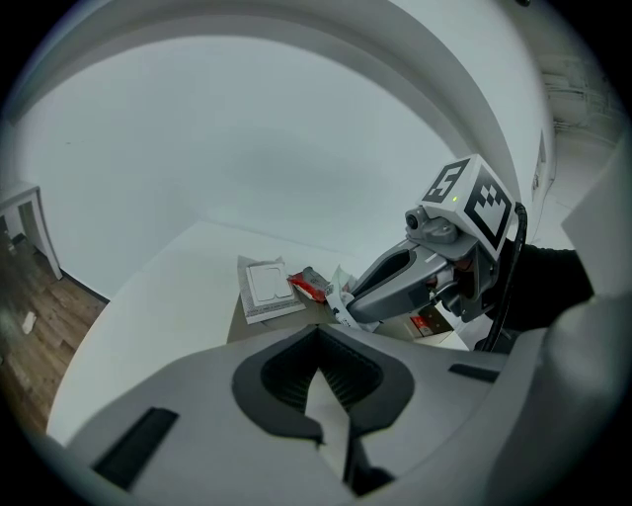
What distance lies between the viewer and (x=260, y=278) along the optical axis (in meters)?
0.165

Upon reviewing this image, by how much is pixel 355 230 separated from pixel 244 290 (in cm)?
43.8

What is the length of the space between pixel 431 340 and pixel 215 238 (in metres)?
0.545

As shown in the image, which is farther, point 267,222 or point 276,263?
point 267,222

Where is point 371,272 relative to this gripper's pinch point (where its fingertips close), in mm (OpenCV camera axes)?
(59, -30, 63)

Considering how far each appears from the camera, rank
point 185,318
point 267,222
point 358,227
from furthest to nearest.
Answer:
1. point 358,227
2. point 267,222
3. point 185,318

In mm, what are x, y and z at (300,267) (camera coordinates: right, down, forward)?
(-40, 36, 371)

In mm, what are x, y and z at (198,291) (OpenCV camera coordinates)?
(-191, 62, 202)

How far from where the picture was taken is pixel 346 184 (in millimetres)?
425

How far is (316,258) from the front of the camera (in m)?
0.440

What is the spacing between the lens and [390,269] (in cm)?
17.1

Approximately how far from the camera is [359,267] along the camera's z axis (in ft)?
1.633

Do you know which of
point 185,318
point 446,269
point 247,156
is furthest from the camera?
point 247,156

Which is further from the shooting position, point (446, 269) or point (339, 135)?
point (339, 135)

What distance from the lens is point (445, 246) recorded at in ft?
0.355

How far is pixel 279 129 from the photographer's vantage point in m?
0.317

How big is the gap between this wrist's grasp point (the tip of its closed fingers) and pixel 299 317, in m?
0.062

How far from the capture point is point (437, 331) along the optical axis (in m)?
0.290

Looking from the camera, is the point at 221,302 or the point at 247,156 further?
the point at 247,156

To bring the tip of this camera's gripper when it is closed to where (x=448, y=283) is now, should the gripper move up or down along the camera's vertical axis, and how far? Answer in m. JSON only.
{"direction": "up", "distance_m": 0.026}

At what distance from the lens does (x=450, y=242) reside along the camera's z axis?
106mm

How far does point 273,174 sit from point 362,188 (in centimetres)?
27.5

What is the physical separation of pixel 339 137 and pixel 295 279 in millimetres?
402

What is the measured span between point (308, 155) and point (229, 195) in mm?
248

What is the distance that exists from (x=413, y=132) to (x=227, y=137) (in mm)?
567

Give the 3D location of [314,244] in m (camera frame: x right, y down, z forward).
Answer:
(-0.007, -0.029, 0.509)

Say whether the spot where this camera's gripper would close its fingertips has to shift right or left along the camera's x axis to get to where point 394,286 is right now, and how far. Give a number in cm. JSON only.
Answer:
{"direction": "right", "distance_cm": 6.0}
